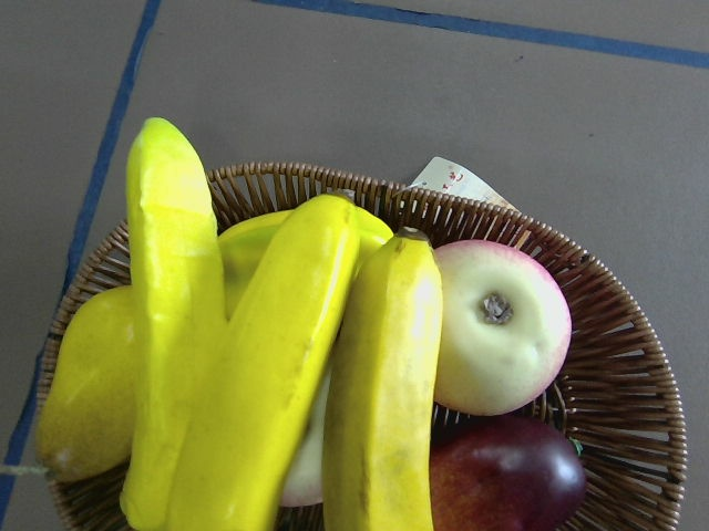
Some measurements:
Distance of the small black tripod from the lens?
small black tripod not visible
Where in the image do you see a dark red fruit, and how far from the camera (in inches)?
505,476, 8.6 in
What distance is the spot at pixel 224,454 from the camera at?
about 6.8 in
